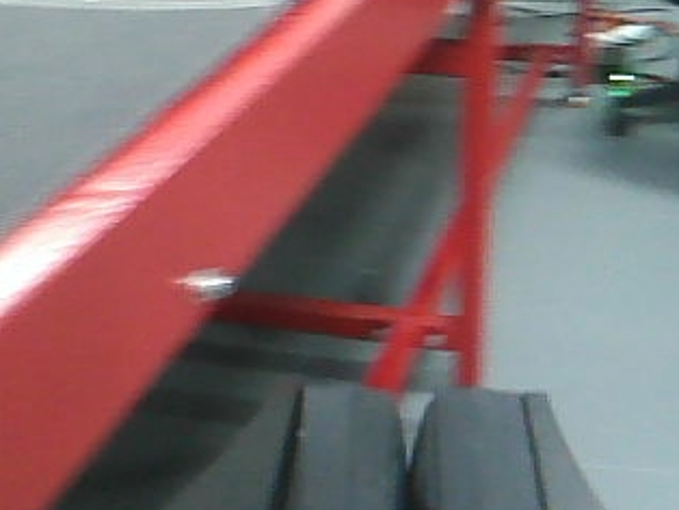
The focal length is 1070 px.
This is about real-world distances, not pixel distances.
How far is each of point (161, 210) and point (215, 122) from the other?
0.077 meters

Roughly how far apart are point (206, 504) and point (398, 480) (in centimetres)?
2.0

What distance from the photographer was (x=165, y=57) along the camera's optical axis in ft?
2.076

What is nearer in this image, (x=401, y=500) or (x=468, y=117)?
(x=401, y=500)

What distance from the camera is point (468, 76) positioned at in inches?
52.96

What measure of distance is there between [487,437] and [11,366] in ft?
0.972

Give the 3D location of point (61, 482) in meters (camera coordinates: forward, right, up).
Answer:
(0.421, -0.107, -0.088)

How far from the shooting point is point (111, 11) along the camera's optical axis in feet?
2.424

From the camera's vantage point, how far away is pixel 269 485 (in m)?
0.101

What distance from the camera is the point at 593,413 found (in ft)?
5.204

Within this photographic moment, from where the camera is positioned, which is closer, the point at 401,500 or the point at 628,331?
the point at 401,500

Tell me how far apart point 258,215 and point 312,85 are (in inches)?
4.71

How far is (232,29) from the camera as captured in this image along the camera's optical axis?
0.672 m

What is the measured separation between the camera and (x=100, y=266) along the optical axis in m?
0.442

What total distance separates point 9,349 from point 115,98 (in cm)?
22.7

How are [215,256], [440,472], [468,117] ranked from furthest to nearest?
[468,117] → [215,256] → [440,472]

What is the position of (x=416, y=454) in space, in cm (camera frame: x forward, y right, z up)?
(10.8, 0.8, -2.0)

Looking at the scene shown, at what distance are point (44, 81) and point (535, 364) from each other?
1.234 m

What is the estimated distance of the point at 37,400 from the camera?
0.397m

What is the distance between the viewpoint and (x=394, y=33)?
2.747 feet

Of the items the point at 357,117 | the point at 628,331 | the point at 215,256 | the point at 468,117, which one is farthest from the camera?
the point at 628,331

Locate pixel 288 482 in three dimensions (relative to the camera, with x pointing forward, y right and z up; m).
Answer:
(0.103, -0.005, -0.022)
